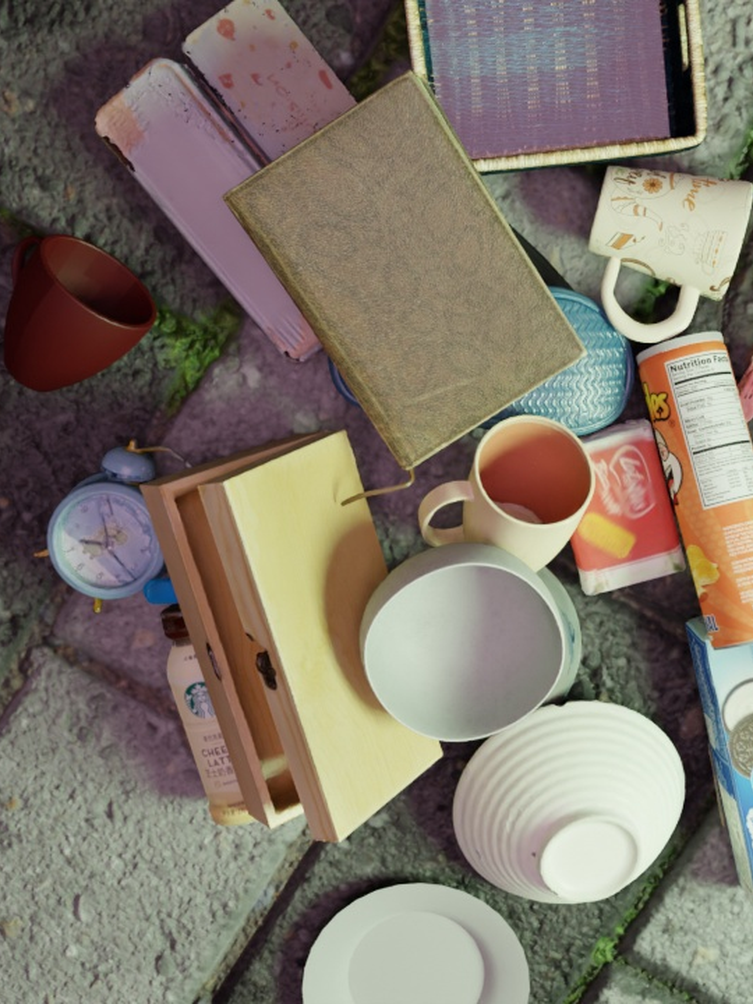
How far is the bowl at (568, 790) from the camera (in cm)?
92.5
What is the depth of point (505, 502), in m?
0.831
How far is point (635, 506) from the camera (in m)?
0.904
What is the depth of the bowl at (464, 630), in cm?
85.2
